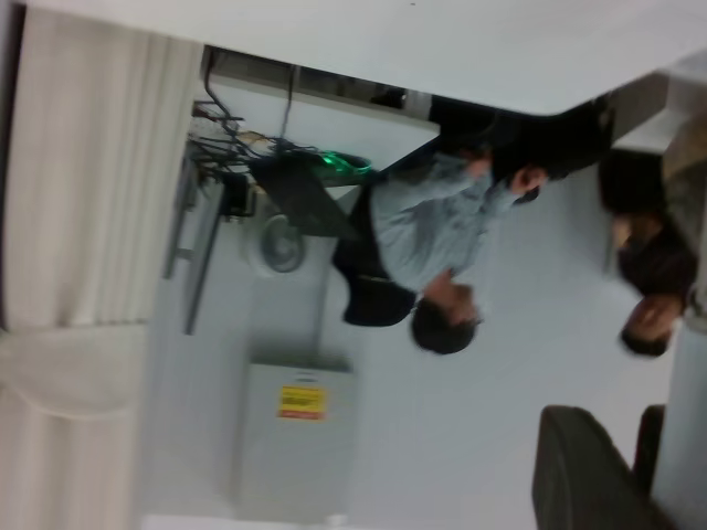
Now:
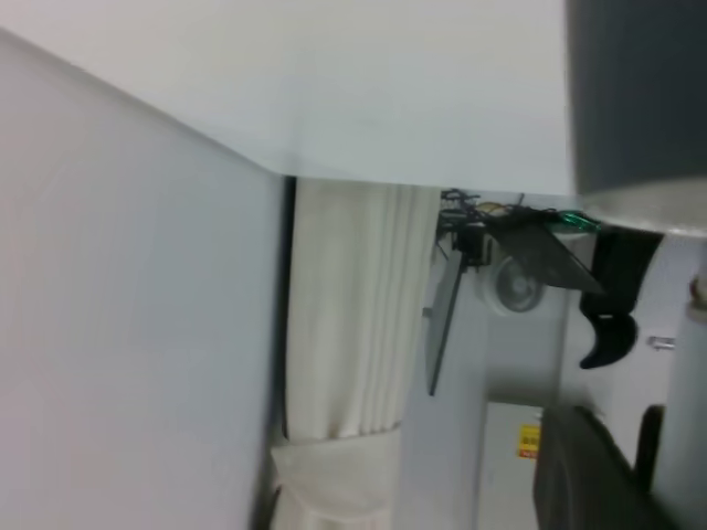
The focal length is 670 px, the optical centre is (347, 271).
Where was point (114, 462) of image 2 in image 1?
out of view
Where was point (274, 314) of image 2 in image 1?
out of view
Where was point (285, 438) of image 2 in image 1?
[4, 330]
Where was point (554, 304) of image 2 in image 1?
[315, 270]
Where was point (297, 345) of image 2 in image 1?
[20, 215]
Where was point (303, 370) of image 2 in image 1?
[27, 245]
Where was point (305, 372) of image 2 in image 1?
[29, 247]
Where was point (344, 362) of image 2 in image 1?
[78, 237]
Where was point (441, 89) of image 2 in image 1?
out of view
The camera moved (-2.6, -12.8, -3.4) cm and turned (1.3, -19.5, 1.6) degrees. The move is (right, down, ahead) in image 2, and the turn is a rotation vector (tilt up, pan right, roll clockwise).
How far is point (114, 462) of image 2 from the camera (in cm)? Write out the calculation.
In image 1: out of view, so can't triangulate
Estimated depth ≈ 50.9 cm
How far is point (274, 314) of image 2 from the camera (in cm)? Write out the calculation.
In image 1: out of view, so can't triangulate
Estimated depth ≈ 85.2 cm
